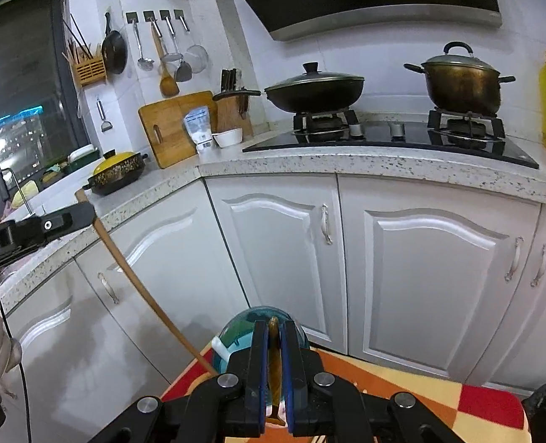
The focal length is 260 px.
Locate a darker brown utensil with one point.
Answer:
(274, 368)

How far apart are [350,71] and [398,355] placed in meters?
1.067

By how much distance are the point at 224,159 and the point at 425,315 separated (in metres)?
0.698

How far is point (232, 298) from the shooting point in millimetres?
986

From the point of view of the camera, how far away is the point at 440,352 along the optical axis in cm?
56.1

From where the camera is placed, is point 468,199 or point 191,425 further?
point 468,199

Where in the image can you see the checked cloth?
(439, 412)

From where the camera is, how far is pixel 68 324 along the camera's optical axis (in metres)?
0.482

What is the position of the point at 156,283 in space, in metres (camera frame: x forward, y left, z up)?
(0.709, 0.353, -0.178)

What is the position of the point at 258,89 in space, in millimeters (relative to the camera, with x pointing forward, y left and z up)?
(1170, 67, 661)

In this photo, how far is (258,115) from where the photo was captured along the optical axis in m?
1.186

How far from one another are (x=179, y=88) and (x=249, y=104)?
1.062ft

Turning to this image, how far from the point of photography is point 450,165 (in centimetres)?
36.5

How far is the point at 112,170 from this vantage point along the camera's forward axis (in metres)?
0.834

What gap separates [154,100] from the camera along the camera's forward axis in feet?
3.018

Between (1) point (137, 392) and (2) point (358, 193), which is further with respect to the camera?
(1) point (137, 392)

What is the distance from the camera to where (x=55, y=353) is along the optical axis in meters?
0.439

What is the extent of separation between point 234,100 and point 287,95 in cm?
37.8

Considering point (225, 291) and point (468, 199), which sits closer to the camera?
point (468, 199)
